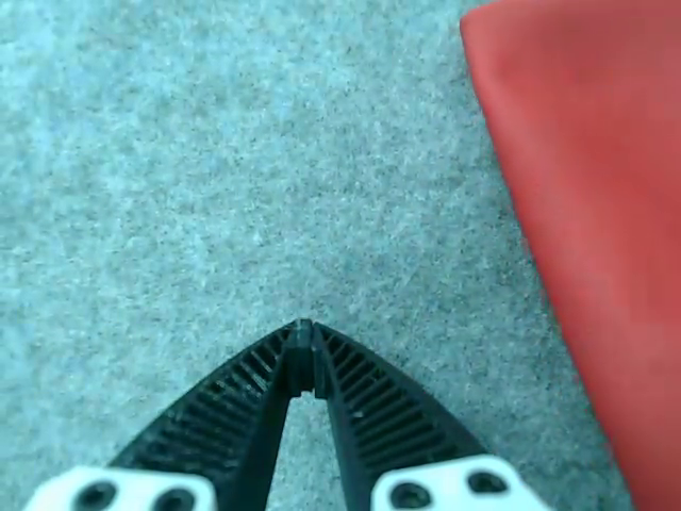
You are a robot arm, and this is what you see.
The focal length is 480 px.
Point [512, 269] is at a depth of 5.6 in.
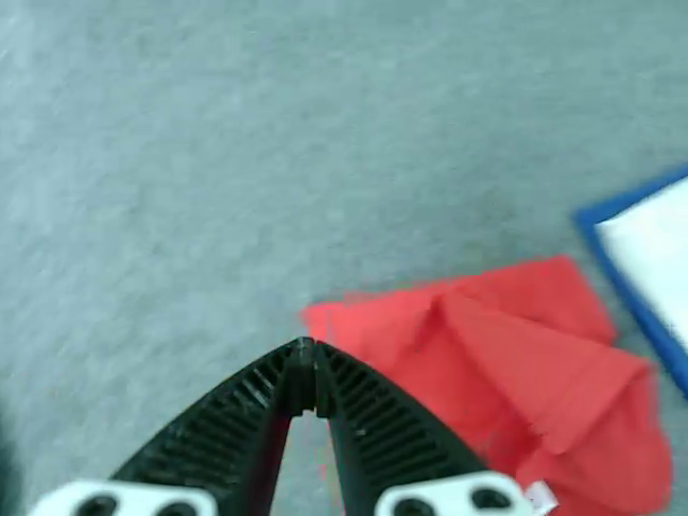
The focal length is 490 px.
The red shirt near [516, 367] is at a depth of 10.2 in.
